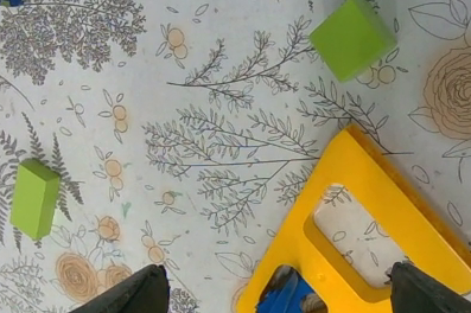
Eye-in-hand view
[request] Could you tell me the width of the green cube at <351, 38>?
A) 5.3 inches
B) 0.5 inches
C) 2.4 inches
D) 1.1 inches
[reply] D
